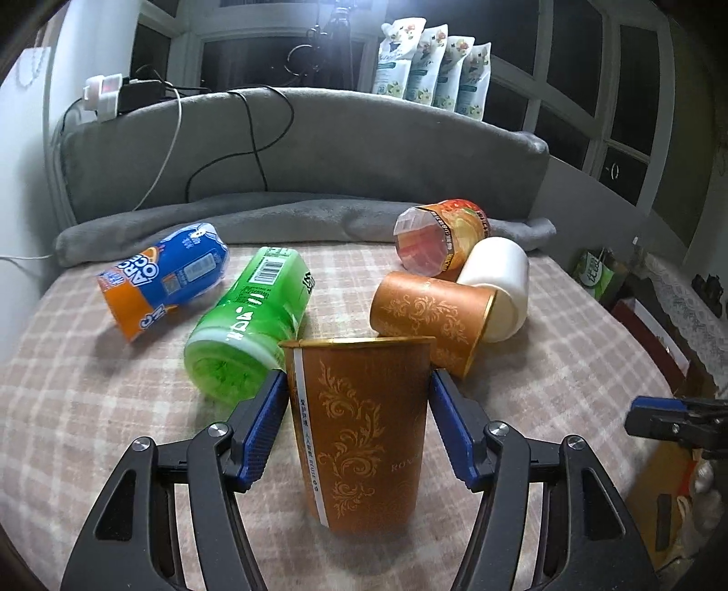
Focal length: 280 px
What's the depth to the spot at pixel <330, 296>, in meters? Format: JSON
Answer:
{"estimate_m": 0.271}
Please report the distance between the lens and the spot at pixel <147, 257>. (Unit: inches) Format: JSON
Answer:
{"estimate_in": 7.1}
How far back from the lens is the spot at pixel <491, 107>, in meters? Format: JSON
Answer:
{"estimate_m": 1.012}
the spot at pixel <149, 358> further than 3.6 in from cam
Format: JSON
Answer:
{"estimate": true}
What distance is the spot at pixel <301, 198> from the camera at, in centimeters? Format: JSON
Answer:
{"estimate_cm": 35.0}
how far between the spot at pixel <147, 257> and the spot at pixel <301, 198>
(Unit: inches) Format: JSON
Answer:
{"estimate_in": 8.7}
